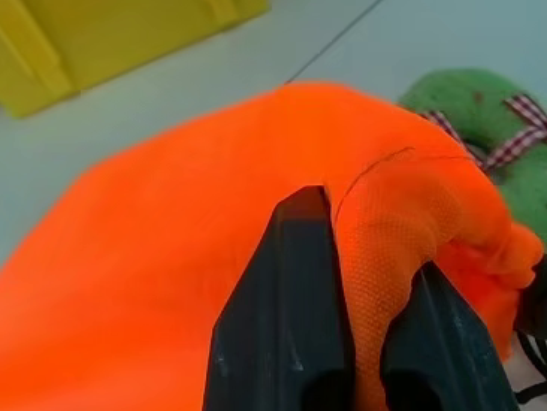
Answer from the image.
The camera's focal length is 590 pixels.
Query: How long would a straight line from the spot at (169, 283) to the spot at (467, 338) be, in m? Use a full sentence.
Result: The spot at (467, 338) lies at a distance from the spot at (169, 283) of about 0.078 m.
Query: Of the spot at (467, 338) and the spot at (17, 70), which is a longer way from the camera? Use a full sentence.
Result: Of the spot at (467, 338) and the spot at (17, 70), the more distant from the viewpoint is the spot at (17, 70).
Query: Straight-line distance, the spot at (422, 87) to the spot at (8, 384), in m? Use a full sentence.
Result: As the crow flies, the spot at (422, 87) to the spot at (8, 384) is 0.159 m.
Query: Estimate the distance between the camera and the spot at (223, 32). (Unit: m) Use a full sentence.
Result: The spot at (223, 32) appears at a camera distance of 0.304 m.
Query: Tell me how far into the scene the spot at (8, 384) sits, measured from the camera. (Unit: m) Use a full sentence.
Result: The range from the camera to the spot at (8, 384) is 0.159 m.
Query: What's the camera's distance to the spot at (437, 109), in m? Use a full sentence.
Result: Seen from the camera, the spot at (437, 109) lies at a depth of 0.200 m.
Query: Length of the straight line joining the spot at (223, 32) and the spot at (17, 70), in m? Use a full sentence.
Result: The spot at (17, 70) lies at a distance from the spot at (223, 32) of about 0.105 m.
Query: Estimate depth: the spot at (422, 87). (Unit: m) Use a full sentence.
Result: In camera coordinates, the spot at (422, 87) has a depth of 0.206 m.
